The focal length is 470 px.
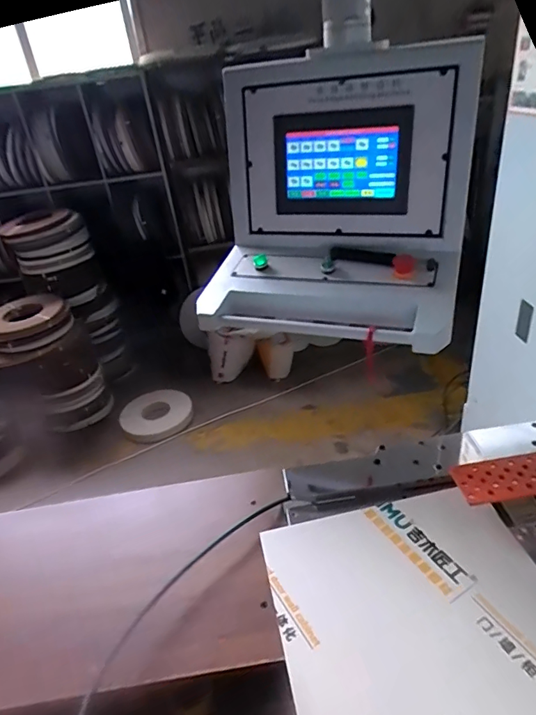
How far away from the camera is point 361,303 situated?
0.909 m

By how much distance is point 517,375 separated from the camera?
1449 mm

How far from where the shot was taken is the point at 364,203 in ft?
3.222

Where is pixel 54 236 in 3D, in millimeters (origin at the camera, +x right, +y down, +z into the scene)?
(-1075, -606, 2387)

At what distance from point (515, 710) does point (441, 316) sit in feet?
1.812

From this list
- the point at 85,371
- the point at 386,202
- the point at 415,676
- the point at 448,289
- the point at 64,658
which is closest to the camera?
the point at 415,676

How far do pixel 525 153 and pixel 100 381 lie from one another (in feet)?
6.720

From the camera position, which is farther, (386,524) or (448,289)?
(448,289)

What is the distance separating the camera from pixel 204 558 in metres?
0.740

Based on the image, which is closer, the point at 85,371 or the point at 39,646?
the point at 39,646

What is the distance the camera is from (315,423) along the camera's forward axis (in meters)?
2.403

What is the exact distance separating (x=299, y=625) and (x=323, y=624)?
0.034 metres

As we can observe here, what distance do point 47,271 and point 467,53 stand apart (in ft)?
7.390

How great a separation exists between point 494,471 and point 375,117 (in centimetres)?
68.5

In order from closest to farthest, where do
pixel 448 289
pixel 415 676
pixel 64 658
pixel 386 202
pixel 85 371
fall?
pixel 415 676
pixel 64 658
pixel 448 289
pixel 386 202
pixel 85 371

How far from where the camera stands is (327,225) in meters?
1.018

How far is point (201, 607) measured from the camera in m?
0.703

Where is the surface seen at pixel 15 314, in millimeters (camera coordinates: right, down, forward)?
(-1232, -208, 2318)

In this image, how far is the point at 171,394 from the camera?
2.543 m

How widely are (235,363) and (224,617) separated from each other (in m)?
2.102

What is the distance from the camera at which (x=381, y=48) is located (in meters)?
0.904

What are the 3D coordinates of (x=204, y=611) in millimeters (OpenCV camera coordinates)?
(-93, 373, 698)

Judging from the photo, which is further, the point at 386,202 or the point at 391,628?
the point at 386,202
